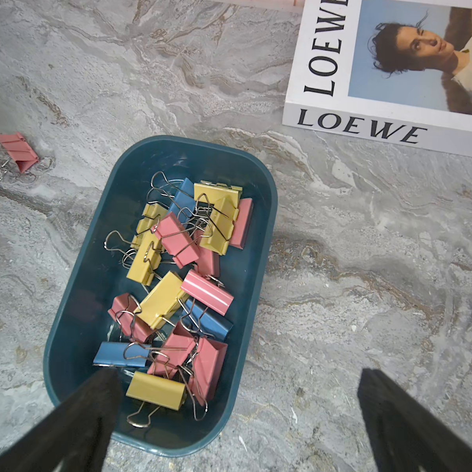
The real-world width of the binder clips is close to 0.030 m.
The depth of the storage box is 0.252 m.
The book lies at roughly 0.291 m from the camera.
